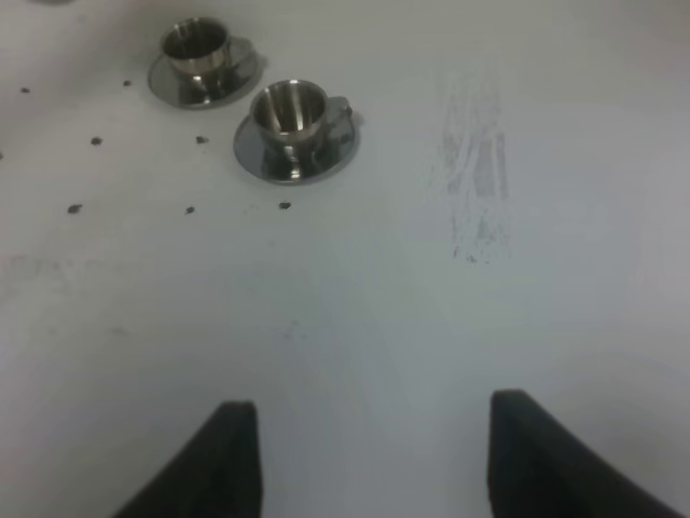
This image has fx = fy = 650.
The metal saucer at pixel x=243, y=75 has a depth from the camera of 54.9cm.
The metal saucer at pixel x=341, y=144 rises 1.6cm from the tabletop.
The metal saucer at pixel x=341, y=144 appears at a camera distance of 48.6cm.
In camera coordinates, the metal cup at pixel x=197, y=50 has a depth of 54.4cm.
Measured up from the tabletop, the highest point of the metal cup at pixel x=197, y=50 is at 4.1cm.
